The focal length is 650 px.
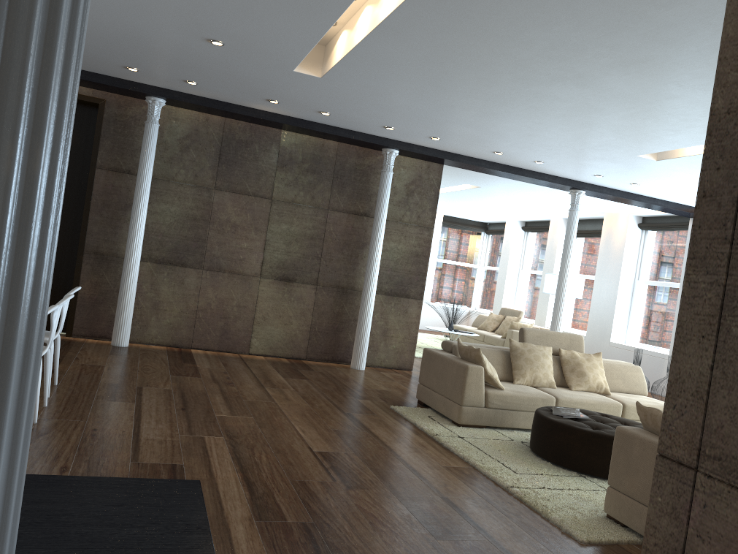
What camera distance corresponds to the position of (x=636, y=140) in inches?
258

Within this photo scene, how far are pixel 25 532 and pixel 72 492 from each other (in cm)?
14

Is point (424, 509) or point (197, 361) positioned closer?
point (424, 509)

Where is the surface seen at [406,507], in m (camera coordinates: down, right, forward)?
(1.31, 0.22, 3.68)

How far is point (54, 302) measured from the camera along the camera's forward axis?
772 cm

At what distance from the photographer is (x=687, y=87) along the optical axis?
4.81m

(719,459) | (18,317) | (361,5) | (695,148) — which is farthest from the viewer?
(695,148)

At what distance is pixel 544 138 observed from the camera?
7.03m

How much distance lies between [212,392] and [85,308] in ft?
8.84

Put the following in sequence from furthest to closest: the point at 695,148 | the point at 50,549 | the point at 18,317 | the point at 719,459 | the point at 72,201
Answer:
the point at 72,201 > the point at 695,148 > the point at 719,459 > the point at 50,549 > the point at 18,317

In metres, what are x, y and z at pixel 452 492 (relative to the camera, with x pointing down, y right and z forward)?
(1.35, 0.53, 4.07)

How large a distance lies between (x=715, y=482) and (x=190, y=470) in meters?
3.16

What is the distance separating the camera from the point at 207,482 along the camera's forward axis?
11.8 feet

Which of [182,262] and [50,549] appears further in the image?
[182,262]

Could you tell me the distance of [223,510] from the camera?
325cm

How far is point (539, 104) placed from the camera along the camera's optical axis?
19.1 ft

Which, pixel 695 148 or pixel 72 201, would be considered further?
pixel 72 201

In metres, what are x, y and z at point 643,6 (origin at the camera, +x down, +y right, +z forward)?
(-1.52, 1.55, 3.65)

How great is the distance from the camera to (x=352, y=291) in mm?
8667

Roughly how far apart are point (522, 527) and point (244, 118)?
5840 millimetres

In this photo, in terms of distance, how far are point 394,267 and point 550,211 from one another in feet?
17.7

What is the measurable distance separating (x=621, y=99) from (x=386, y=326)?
451 cm

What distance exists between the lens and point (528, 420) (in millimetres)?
6084
